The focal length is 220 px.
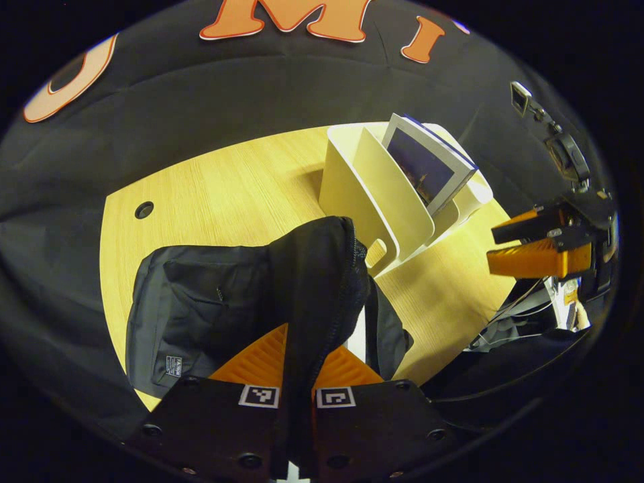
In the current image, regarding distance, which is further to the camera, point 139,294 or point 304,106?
point 304,106

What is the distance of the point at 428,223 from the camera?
30.1 cm

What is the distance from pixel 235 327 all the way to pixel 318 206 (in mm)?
304

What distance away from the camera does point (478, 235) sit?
0.499 metres

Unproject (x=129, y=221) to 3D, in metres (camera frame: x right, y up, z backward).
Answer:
(-0.442, 0.057, -0.348)

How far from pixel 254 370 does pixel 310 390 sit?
2.9 cm

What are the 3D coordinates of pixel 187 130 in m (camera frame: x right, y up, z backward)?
(-0.303, 0.302, -0.365)

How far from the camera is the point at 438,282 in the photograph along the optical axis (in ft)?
1.307

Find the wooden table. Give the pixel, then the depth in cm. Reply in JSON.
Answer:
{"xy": [215, 180], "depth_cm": 43.3}

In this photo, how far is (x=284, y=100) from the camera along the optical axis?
16.84 inches

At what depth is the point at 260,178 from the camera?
452 mm

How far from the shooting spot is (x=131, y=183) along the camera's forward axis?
1.275 ft

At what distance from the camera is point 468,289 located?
40.6 centimetres

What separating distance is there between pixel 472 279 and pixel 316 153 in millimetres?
531

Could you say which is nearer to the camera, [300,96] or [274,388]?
[274,388]

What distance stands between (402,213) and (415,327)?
0.233m

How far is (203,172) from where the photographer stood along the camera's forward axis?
44.1 centimetres

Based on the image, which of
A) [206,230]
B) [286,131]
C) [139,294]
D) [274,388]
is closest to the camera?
[274,388]

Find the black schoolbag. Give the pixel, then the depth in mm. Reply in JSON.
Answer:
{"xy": [196, 308], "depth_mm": 268}

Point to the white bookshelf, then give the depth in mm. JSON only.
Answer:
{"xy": [366, 194], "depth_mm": 272}
